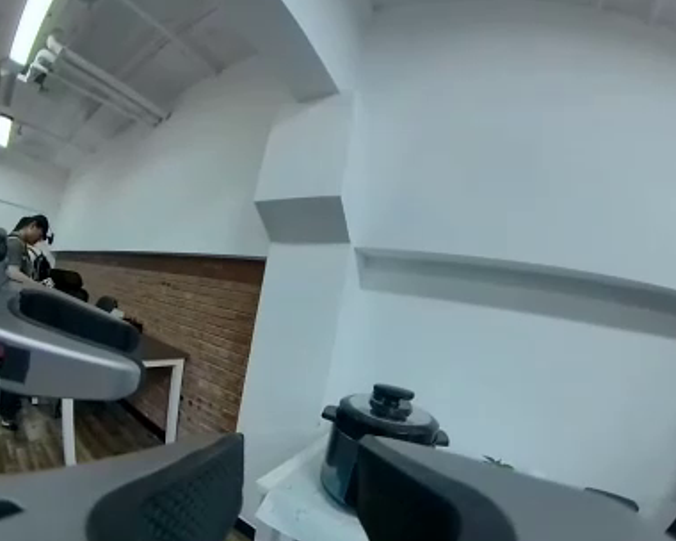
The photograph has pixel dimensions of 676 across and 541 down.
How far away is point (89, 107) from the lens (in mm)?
2227

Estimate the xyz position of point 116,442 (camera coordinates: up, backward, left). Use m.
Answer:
(-1.159, -1.259, 1.523)

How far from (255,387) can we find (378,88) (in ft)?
5.040

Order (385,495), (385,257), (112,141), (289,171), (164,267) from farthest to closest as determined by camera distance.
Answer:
1. (112,141)
2. (164,267)
3. (385,257)
4. (289,171)
5. (385,495)

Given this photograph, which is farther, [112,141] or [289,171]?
[112,141]

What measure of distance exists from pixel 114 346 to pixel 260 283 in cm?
128.9

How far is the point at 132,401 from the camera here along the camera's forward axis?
1700mm

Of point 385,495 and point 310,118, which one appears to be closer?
point 385,495

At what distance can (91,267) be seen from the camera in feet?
8.104

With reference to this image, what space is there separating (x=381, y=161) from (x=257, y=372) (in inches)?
41.87

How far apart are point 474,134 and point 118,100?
2.979m

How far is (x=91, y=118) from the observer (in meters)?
2.385

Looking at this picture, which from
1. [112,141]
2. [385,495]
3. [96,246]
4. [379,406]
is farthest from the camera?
[112,141]

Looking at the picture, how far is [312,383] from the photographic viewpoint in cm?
98.7

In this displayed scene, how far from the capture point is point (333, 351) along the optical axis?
3.256ft

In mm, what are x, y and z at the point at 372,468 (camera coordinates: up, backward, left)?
(-75, -87, -15)

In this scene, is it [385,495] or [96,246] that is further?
[96,246]

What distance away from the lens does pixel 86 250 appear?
230.6 cm

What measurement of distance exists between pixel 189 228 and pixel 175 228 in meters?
0.165

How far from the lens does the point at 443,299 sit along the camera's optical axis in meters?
1.060

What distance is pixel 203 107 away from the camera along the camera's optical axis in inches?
73.52

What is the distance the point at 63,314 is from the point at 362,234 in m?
1.004

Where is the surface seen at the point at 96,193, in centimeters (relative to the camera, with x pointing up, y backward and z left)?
(104.3, -250.9, 286.5)
